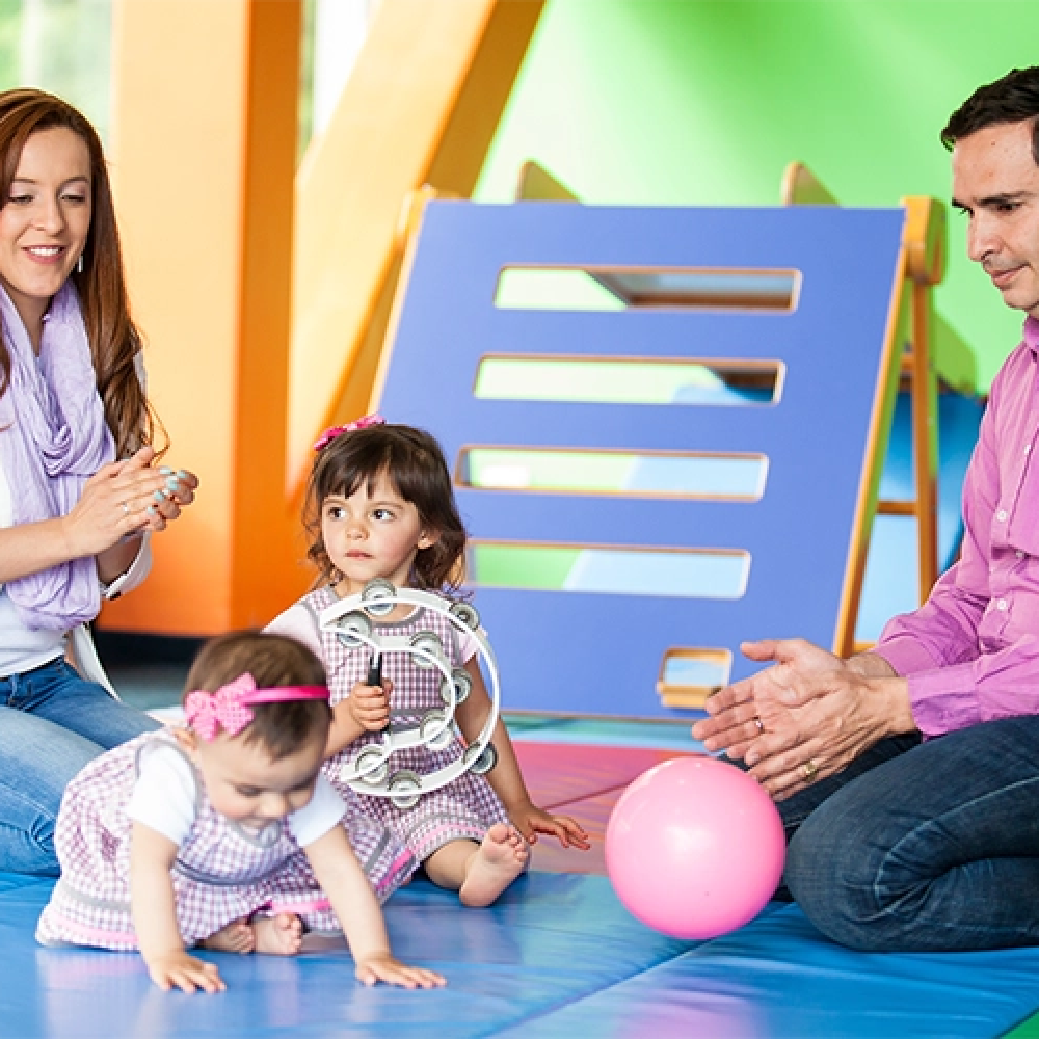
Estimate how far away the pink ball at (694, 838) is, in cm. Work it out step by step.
Endpoints: (603, 848), (786, 848)
Actual size ≈ 23.5 cm
Apparent size = 786 − 603 = 183 px
Focal length ≈ 1770 px
Distance from the camera = focal length × actual size / apparent size = 1770 × 23.5 / 183 = 227.3 cm
